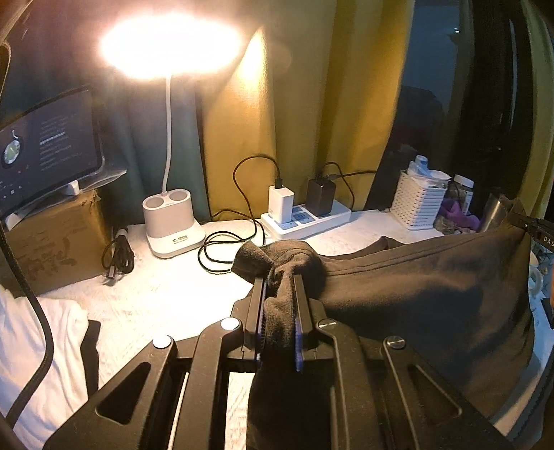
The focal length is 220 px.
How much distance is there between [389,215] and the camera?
51.0 centimetres

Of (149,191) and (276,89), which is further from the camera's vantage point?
(149,191)

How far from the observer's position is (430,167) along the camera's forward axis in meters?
0.45

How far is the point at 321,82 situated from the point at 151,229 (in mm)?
397

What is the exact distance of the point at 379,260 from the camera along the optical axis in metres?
0.17

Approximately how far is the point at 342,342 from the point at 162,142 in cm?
35.8

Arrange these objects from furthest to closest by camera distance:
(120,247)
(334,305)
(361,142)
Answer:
1. (361,142)
2. (120,247)
3. (334,305)

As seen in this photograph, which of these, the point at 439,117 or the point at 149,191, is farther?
the point at 439,117

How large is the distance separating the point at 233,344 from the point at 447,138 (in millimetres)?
772

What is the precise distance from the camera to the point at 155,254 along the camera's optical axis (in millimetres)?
331

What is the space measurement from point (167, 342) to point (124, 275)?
30.3cm

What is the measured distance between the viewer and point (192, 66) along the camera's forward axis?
0.760 ft

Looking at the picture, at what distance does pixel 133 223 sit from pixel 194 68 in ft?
1.04

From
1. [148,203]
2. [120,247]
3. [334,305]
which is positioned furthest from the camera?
[148,203]

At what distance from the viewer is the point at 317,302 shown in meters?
0.09

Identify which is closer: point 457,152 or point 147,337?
point 147,337

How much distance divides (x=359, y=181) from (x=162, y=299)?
43.7cm

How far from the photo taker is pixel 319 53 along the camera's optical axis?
289 millimetres

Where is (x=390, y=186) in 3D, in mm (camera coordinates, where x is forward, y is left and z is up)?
(485, -277, 93)

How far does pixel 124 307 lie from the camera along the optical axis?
0.780 ft

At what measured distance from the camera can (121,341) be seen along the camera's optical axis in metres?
0.20

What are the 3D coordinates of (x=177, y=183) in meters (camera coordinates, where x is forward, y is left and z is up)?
(0.365, 0.179, 0.075)

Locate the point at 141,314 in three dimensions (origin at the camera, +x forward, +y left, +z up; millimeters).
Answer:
(237, 181, -119)
